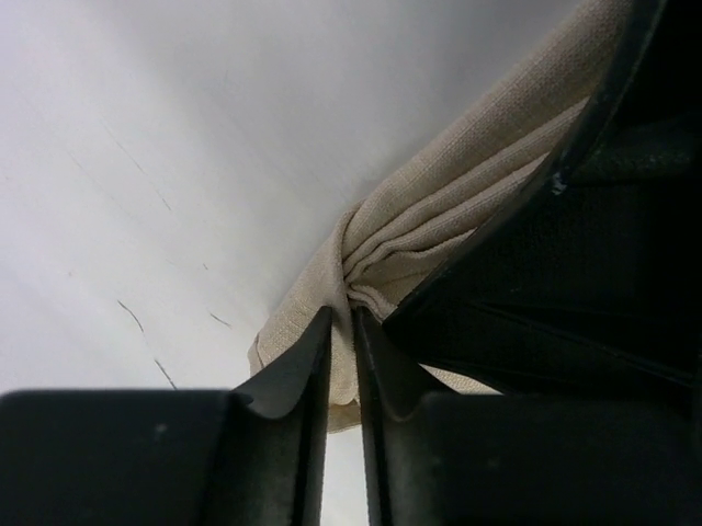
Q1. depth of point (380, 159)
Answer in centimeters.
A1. 14.0 cm

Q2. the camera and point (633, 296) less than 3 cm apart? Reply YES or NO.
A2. NO

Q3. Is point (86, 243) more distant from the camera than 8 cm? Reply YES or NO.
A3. YES

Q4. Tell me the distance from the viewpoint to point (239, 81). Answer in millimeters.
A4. 140 mm

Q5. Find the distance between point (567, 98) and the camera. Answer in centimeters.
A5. 11.1 cm

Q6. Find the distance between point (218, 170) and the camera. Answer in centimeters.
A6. 16.0 cm

